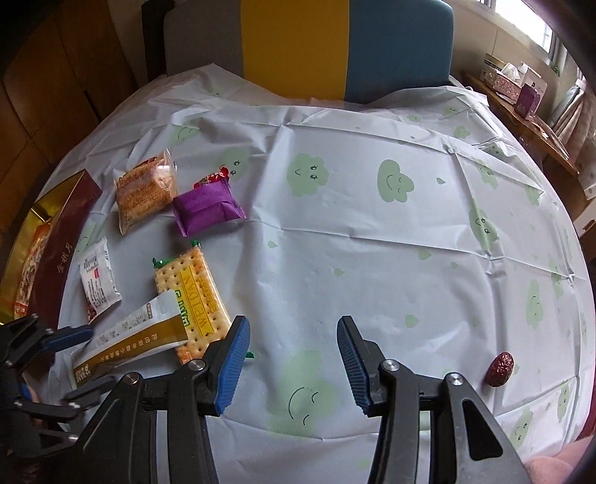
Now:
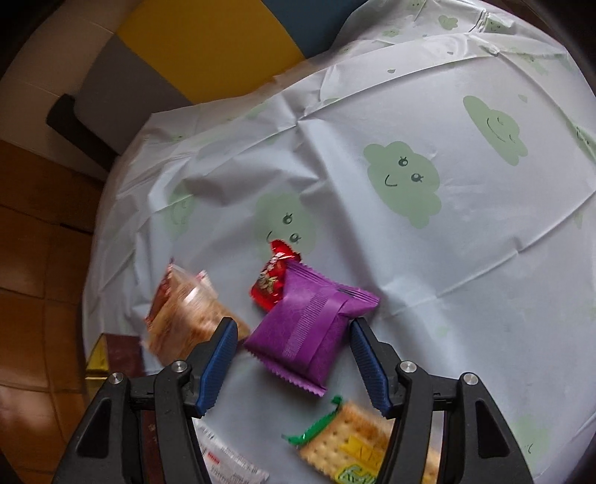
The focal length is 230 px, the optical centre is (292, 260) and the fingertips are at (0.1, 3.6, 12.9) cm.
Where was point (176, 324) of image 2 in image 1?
[144, 175]
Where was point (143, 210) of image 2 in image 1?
[162, 120]
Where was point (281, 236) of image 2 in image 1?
[227, 168]
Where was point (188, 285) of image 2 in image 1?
[166, 162]
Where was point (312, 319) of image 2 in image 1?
[208, 197]
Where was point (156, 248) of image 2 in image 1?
[157, 143]
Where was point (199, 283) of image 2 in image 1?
[172, 165]
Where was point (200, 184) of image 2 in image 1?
[207, 125]
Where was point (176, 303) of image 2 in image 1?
[154, 165]
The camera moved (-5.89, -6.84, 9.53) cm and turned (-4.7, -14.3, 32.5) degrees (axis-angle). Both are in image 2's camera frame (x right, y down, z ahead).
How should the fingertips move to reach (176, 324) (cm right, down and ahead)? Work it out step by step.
Same point in image 1: (144, 175)
Lens distortion: noticeable, but triangulation still works here
Corrected for the turn = (144, 175) rotated by (4.7, 14.3, -32.5) degrees = (188, 235)
Disparity in y = 235 - 324 = -89 px
Pixels from centre = 235 - 260 = -25 px
Depth = (focal length * move down - pixels from centre * move ahead) / disparity = (230 * (-6.84) - (-25) * 9.53) / (-89) = (-1573.2 - (-238.25)) / (-89) = -1334.95 / (-89) = 15.0 cm
Right of the camera ~ -8.7 cm
Down from the camera ~ 4.8 cm
From the fingertips = (right, down, depth) - fingertips = (-8.7, 4.8, 15.0) - (0.1, 3.6, 12.9) = (-8.8, 1.2, 2.1) cm
Between the fingers? no
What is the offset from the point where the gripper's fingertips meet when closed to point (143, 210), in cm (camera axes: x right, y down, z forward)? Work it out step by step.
Same point in image 1: (162, 120)
Lens distortion: too large to triangulate
Depth by eye ~ 24.2 cm
Right of the camera ~ -18.9 cm
Down from the camera ~ -6.3 cm
From the fingertips = (right, down, depth) - fingertips = (-18.9, -6.3, 24.2) - (0.1, 3.6, 12.9) = (-19.0, -9.9, 11.3) cm
Between the fingers? no
